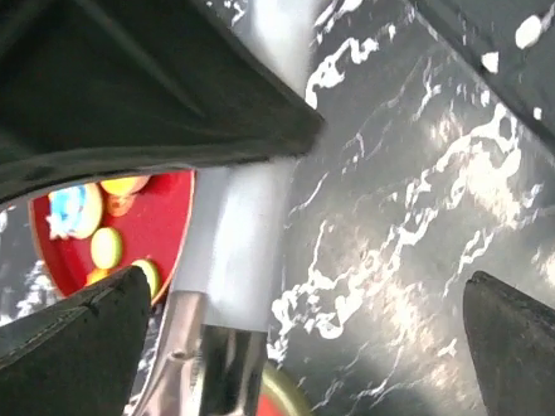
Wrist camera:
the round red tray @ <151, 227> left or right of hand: Left.
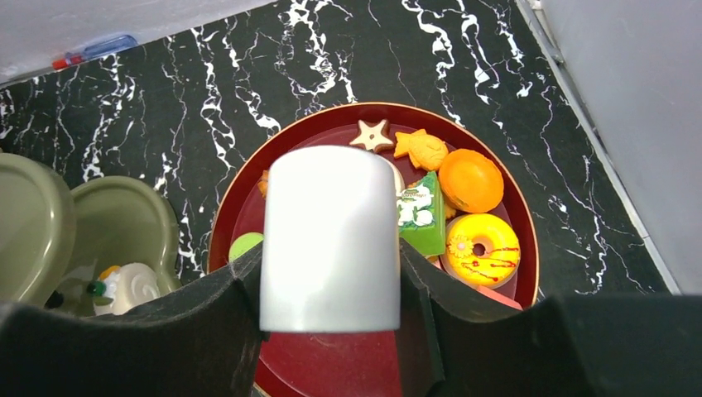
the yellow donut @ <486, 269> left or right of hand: Right.
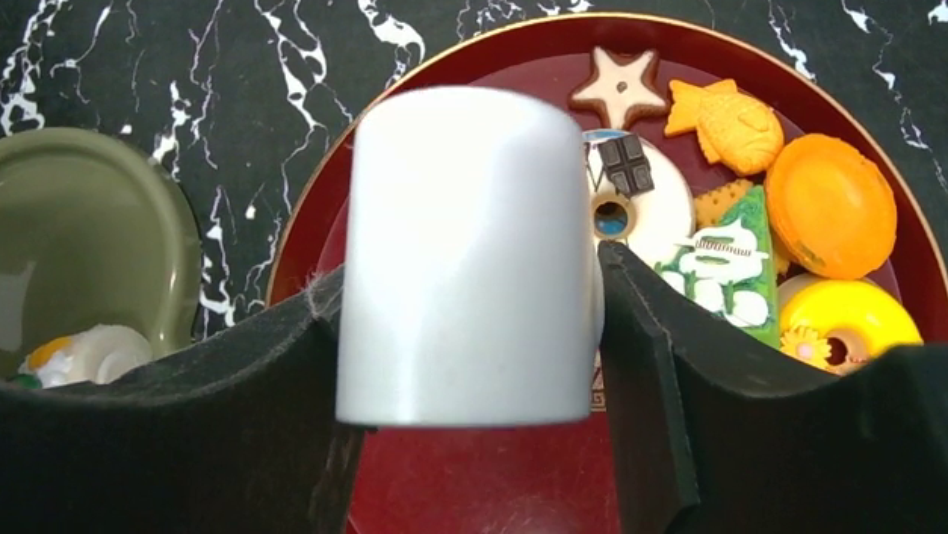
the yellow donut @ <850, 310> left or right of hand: Right.
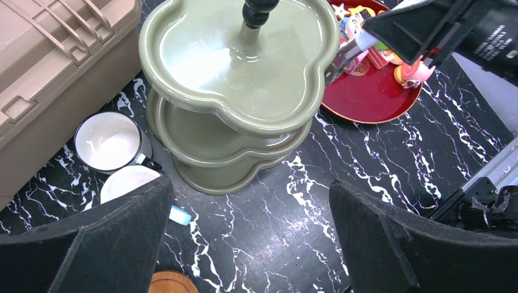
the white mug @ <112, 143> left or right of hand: Left.
